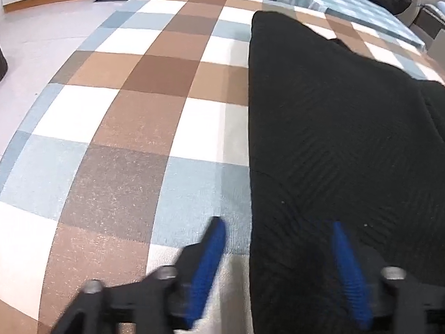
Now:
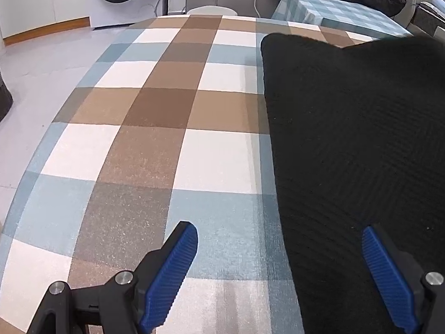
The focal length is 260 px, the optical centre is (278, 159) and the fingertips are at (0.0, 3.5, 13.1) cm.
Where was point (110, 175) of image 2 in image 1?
[105, 138]
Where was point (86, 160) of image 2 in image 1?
[80, 121]
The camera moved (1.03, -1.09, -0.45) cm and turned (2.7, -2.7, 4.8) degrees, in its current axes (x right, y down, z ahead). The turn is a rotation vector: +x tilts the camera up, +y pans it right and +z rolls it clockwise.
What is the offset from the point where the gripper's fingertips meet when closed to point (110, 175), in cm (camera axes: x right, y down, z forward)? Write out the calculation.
In image 1: (105, 138)
Lens distortion: too large to triangulate
Depth by eye ≈ 18.7 cm
Right of the camera ≈ -14.3 cm
Down from the camera ≈ 1.4 cm
From the fingertips = (right, down, depth) − fingertips = (-14.3, 1.4, 18.7) − (0.0, 3.5, 13.1) = (-14.3, -2.1, 5.6) cm
Between the fingers? no
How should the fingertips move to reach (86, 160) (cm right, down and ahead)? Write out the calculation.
In image 1: (80, 121)
Lens distortion: too large to triangulate
Depth by eye ≈ 19.1 cm
Right of the camera ≈ -17.7 cm
Down from the camera ≈ 0.1 cm
From the fingertips = (right, down, depth) − fingertips = (-17.7, 0.1, 19.1) − (0.0, 3.5, 13.1) = (-17.7, -3.4, 6.0) cm
Between the fingers? no
